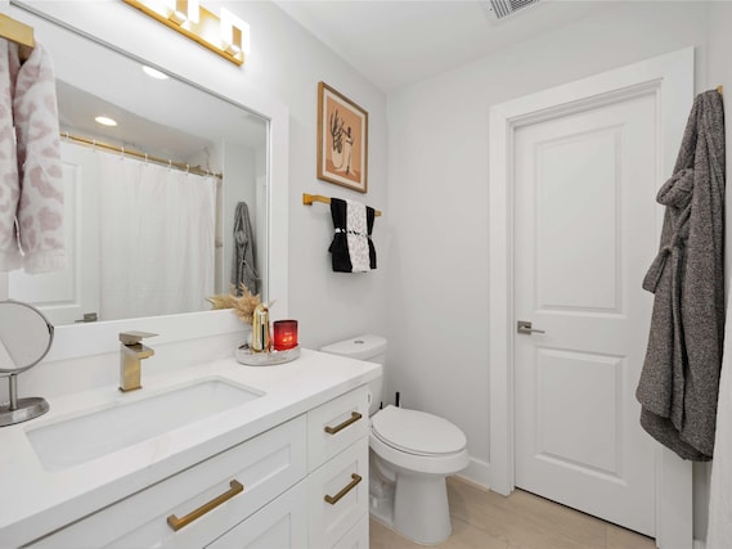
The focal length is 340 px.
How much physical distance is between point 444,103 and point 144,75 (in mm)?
1559

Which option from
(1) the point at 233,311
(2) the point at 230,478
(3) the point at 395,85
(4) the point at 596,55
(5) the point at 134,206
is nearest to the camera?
(2) the point at 230,478

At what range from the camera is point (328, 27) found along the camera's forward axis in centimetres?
167

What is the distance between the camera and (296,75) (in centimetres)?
161

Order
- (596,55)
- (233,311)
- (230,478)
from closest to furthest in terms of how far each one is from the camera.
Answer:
(230,478) → (233,311) → (596,55)

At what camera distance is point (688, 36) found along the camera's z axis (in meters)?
1.36

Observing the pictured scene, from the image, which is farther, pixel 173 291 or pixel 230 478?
pixel 173 291

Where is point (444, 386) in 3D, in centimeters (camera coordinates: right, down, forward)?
(48, 68, 203)

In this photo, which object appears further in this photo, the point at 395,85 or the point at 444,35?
the point at 395,85

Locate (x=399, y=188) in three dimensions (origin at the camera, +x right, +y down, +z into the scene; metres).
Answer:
(0.22, -0.57, 2.23)

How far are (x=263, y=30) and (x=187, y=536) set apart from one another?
175cm

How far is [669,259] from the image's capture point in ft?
4.13

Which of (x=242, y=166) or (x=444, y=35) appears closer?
(x=242, y=166)

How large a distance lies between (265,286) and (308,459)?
0.76m

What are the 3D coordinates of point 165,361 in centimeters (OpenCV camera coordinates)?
(-67, 29, 114)

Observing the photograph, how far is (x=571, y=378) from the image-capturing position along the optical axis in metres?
1.68

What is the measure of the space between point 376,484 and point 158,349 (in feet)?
4.22

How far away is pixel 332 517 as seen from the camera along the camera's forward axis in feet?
3.36

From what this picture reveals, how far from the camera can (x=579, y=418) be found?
1665 millimetres

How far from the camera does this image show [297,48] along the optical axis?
1.61m

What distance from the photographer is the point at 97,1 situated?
38.9 inches

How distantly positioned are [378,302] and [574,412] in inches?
47.6

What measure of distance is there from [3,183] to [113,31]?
0.71 metres
